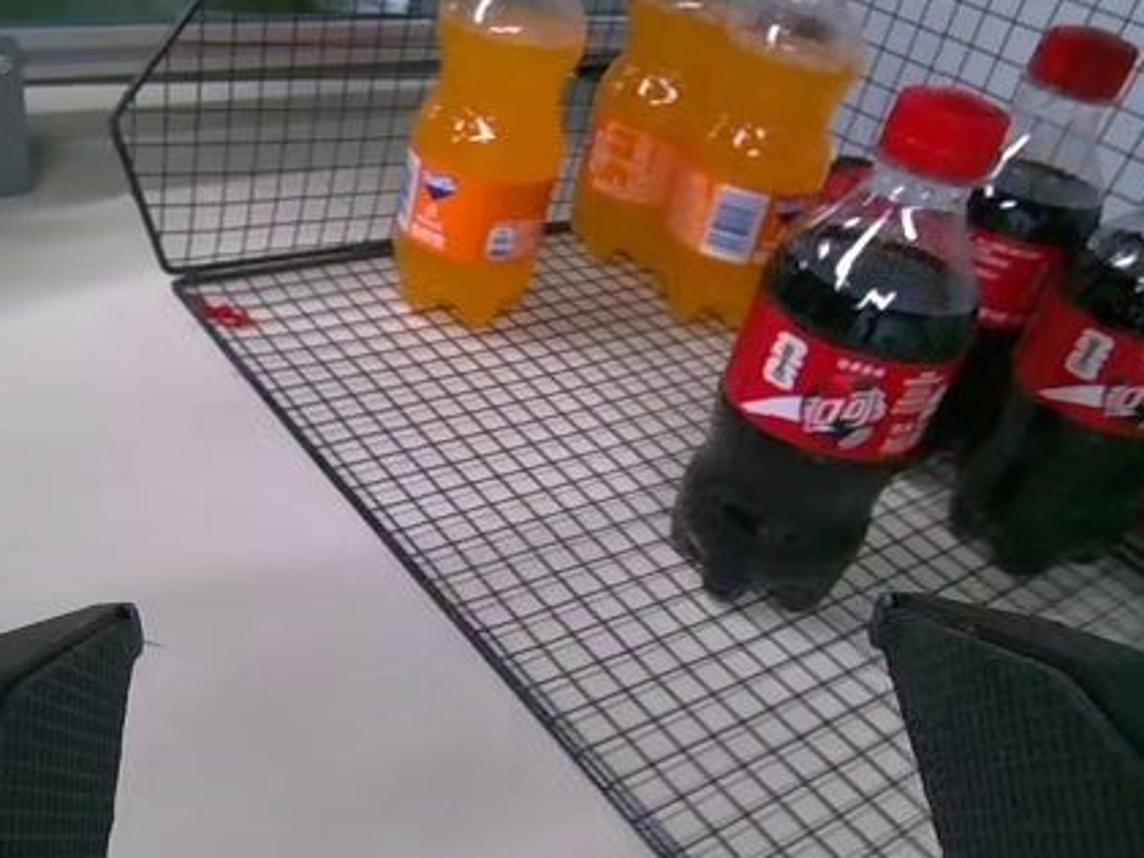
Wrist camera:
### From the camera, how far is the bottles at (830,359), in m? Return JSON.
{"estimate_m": 0.299}

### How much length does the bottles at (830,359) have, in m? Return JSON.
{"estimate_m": 0.155}

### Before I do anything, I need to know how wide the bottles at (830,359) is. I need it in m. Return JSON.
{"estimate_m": 0.061}

